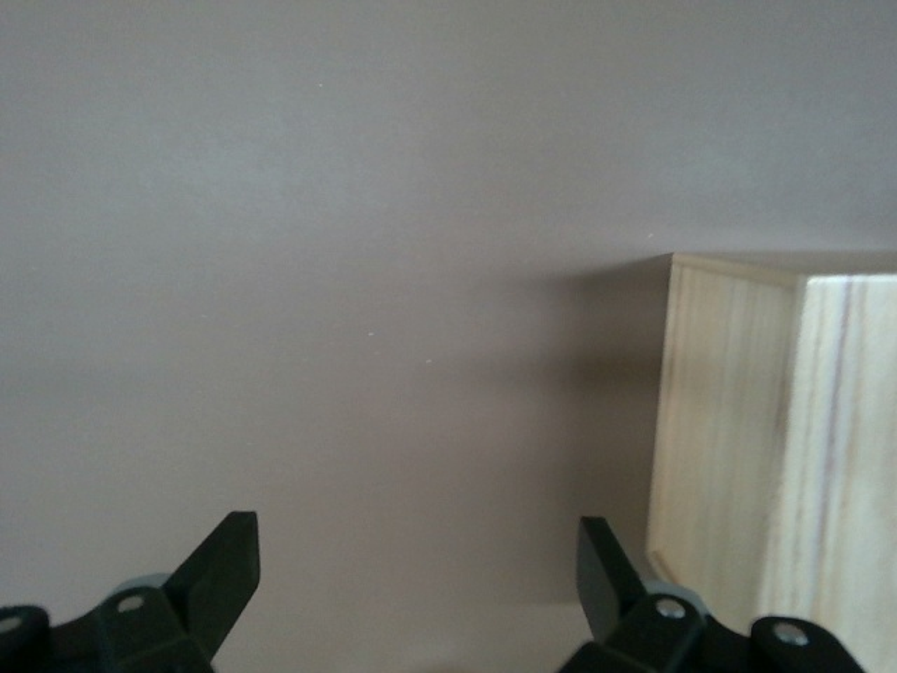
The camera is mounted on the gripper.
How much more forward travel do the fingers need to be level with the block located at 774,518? 8.5 in
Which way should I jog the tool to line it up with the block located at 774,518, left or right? right
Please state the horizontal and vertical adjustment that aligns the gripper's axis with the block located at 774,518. 9.5 in right; 3.3 in down
